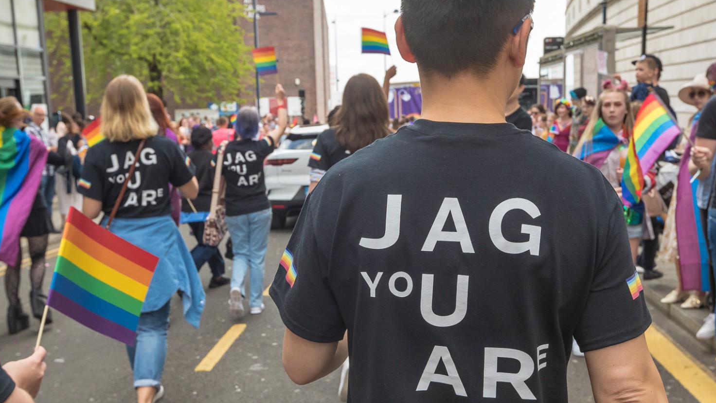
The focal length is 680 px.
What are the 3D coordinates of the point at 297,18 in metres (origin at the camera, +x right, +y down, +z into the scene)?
(-5.54, -16.77, 62.97)

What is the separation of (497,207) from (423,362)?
1.12ft

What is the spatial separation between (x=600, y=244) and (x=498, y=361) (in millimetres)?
299

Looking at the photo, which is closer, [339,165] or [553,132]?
[339,165]

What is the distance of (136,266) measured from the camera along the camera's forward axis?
348 cm

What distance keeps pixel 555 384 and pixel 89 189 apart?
345 centimetres

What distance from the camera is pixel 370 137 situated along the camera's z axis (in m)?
4.61

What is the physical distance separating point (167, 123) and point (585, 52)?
12.4 metres

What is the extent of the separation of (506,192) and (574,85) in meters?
18.7

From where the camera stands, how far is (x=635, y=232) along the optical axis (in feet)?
20.3

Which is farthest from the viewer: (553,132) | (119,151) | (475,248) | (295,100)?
(295,100)

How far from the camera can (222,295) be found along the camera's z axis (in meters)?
7.36

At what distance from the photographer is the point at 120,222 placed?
422 centimetres

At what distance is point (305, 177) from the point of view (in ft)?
37.5

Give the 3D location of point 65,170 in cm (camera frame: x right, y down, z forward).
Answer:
(-450, -48, 1071)

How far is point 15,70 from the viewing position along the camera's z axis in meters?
18.4

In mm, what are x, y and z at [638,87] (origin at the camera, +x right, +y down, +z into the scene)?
(3063, -1244, 7329)

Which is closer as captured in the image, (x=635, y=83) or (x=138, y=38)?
(x=635, y=83)

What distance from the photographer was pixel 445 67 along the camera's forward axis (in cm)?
138

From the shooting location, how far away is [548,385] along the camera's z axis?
137 cm

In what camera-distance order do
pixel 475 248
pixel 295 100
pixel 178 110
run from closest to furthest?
pixel 475 248
pixel 295 100
pixel 178 110

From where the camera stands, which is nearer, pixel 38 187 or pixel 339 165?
pixel 339 165

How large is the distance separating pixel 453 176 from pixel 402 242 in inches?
6.3
